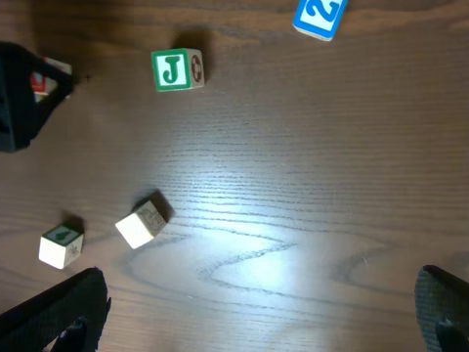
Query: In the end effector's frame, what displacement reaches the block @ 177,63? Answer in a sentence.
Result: The hand-frame displacement from the fingertips to the block @ 177,63 is 6 centimeters to the left, 5 centimeters up and 18 centimeters forward.
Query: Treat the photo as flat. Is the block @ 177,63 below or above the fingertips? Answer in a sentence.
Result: The block @ 177,63 appears above the fingertips in the photo.
